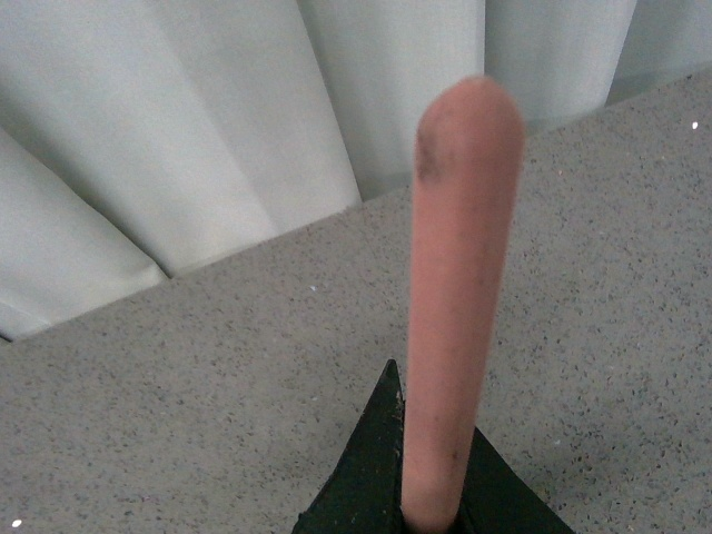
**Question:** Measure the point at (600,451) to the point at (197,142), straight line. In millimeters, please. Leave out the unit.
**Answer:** 284

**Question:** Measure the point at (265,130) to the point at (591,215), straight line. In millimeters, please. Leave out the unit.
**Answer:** 223

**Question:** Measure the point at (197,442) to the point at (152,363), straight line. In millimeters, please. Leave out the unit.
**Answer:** 71

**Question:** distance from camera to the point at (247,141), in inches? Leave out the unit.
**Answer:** 10.6

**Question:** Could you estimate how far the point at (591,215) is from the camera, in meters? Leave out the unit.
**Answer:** 0.300

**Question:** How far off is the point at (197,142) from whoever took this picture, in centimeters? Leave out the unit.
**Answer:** 26.7

